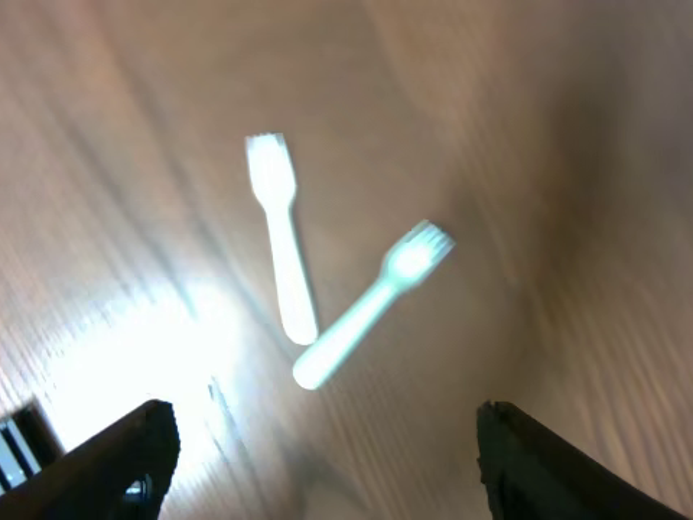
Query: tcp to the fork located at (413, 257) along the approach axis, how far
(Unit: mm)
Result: 260 mm
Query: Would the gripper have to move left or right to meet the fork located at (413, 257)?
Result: right
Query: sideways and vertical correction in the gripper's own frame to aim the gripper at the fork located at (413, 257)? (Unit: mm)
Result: right: 71 mm, down: 87 mm
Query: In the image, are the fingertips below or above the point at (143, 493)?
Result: above
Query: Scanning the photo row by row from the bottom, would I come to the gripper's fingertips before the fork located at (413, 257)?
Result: yes
